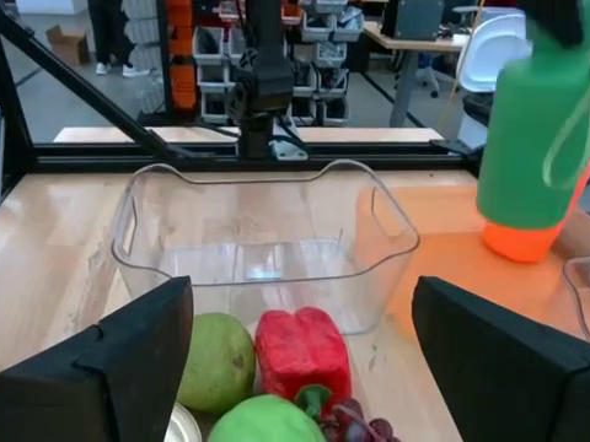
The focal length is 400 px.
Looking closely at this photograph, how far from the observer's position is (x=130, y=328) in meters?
0.070

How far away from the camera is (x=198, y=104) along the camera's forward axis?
2632mm

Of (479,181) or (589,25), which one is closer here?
(589,25)

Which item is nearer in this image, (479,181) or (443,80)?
(479,181)

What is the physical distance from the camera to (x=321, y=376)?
0.278 m

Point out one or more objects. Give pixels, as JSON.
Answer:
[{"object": "clear bins", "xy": [261, 251]}]

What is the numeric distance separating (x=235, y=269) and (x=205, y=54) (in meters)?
1.916

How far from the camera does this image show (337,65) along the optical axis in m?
2.119

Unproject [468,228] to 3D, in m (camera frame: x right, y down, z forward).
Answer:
(0.232, 0.011, 0.551)

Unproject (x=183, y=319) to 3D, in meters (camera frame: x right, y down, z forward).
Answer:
(-0.027, 0.024, 0.093)

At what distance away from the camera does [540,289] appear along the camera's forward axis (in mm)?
462

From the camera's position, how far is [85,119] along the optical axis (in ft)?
9.299

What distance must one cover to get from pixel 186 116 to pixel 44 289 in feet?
8.051

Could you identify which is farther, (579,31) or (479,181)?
(479,181)

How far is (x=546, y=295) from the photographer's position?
454mm

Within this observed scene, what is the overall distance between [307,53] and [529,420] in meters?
2.259

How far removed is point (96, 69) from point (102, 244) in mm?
3905

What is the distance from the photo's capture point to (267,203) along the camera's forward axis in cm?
56.6
